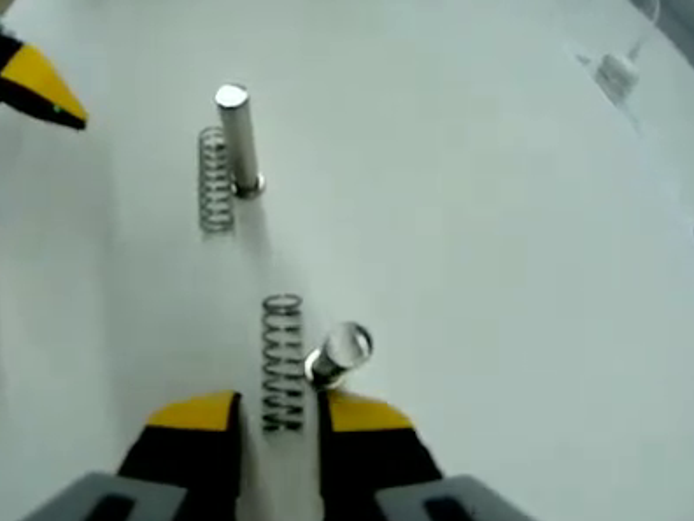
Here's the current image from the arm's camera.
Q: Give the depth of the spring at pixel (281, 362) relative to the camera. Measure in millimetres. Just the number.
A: 137
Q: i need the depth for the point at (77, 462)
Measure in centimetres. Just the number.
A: 10.4
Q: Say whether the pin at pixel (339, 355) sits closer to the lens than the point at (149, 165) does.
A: Yes.
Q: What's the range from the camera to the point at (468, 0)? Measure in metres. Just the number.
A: 0.283
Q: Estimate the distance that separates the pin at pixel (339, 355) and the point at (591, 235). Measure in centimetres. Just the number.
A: 18.1
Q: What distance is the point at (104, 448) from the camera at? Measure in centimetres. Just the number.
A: 11.0
